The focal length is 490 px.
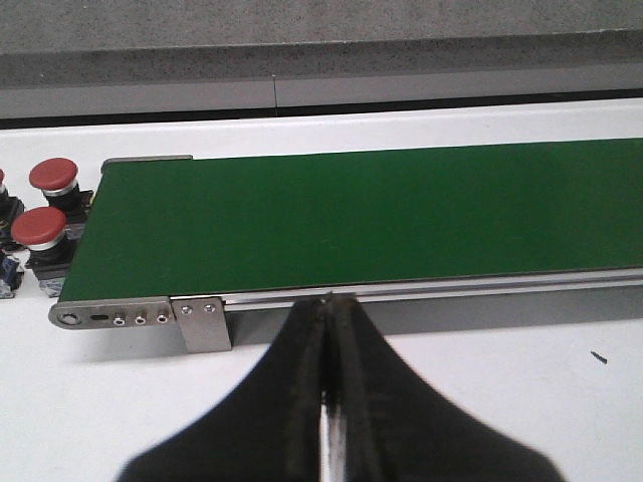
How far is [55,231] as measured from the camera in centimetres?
37.4

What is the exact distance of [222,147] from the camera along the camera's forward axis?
0.56 meters

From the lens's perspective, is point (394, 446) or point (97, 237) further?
point (97, 237)

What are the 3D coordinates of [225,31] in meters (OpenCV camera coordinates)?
(-0.109, -0.210, 0.556)

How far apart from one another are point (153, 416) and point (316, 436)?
32.0cm

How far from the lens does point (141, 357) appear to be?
0.38 metres

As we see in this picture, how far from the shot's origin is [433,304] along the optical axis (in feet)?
1.38

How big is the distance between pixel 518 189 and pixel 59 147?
488mm

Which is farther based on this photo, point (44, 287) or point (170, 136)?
point (170, 136)

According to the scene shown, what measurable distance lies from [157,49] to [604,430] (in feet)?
1.74

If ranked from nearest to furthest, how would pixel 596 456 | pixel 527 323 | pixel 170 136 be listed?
1. pixel 596 456
2. pixel 527 323
3. pixel 170 136

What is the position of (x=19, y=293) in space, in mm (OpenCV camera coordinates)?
(-257, 64, 421)

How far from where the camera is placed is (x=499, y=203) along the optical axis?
40.5cm

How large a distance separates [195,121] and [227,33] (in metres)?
0.12

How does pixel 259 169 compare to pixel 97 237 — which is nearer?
pixel 97 237

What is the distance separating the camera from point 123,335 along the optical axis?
1.293 feet

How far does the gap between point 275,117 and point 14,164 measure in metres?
0.29

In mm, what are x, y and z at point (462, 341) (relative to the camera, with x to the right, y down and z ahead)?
(112, 98, 395)

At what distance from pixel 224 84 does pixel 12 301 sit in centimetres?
31.4

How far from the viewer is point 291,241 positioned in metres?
0.37

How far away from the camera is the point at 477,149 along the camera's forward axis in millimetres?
455

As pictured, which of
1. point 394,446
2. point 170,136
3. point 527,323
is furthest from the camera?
point 170,136

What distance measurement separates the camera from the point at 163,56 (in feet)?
1.76
